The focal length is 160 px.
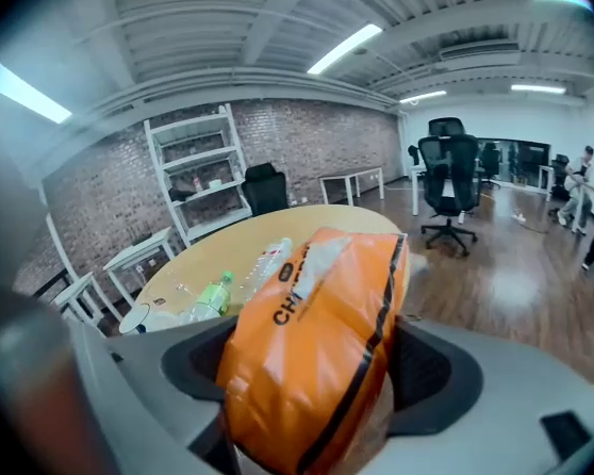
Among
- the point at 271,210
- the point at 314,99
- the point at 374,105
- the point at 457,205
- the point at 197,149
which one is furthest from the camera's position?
the point at 374,105

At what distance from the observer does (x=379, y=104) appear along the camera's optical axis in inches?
143.50

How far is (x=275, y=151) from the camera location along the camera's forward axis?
105.31 inches

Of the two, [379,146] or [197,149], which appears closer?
[197,149]

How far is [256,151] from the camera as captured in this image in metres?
2.517

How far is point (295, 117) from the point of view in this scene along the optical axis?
267.7 centimetres

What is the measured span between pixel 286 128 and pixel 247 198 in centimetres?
184.2

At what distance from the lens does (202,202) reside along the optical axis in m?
2.298

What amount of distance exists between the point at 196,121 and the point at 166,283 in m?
1.874

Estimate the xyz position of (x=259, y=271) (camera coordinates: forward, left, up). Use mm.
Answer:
(352, 85, -74)

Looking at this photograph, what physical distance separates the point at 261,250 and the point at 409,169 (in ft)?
20.919

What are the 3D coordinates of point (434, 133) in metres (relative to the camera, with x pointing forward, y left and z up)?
(0.899, -1.115, 0.864)

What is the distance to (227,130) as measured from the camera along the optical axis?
7.152ft

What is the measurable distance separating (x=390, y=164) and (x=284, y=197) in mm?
4549

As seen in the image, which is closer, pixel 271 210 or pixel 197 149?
pixel 271 210

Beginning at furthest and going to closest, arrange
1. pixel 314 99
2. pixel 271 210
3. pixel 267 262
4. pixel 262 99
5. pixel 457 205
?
pixel 314 99 > pixel 262 99 > pixel 271 210 > pixel 457 205 > pixel 267 262

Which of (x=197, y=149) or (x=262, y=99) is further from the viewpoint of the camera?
(x=262, y=99)

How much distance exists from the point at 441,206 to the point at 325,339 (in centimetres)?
167.3

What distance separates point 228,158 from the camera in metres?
2.303

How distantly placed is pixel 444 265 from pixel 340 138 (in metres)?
3.394

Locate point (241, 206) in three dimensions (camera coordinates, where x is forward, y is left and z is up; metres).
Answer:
(2.606, 0.936, 0.520)

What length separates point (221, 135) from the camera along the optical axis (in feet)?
7.106

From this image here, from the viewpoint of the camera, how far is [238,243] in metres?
0.694
